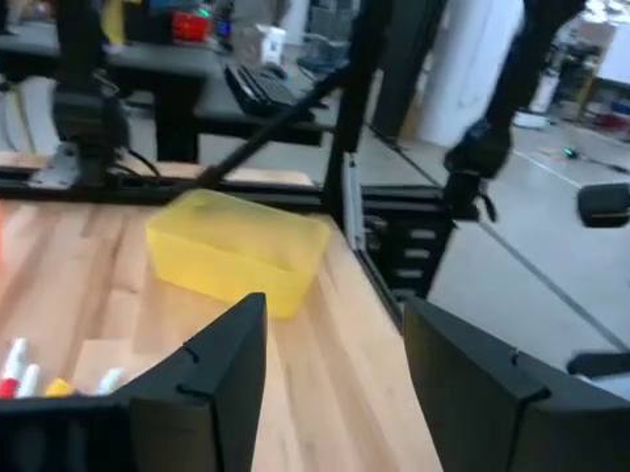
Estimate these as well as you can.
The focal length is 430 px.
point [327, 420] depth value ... 35.3 centimeters
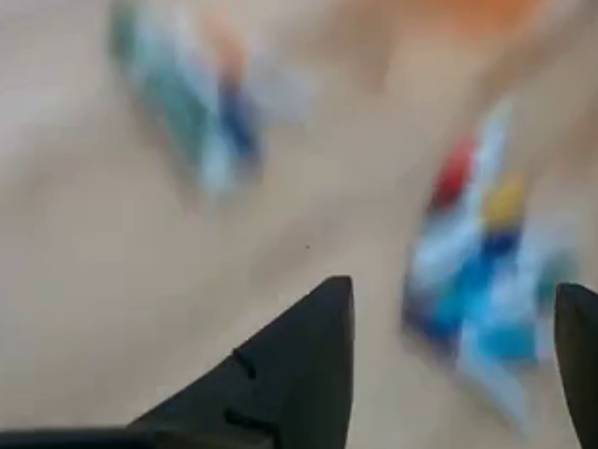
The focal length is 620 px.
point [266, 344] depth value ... 8.2 centimeters
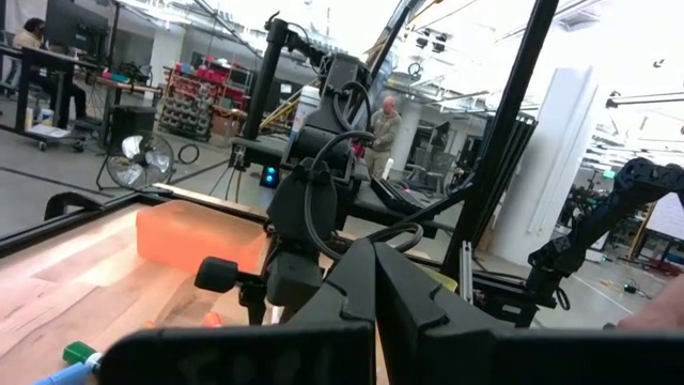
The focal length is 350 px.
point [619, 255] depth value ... 398.0 centimeters
